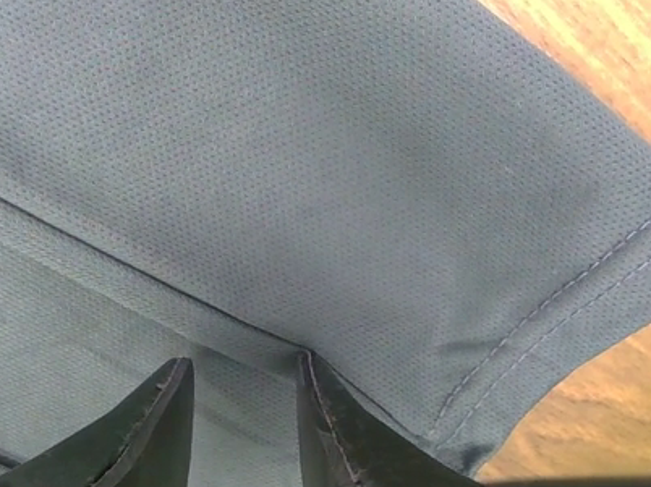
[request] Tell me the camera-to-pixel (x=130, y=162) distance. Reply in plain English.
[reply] Maybe 5.5 inches.
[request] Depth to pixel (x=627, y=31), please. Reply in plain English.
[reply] 5.6 inches from the camera.
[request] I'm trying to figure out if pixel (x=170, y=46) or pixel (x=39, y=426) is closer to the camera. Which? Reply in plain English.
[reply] It looks like pixel (x=170, y=46) is nearer.
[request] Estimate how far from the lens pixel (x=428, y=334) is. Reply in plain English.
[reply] Roughly 6.3 inches.
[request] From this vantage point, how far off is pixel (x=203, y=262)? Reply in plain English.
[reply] Roughly 5.9 inches.
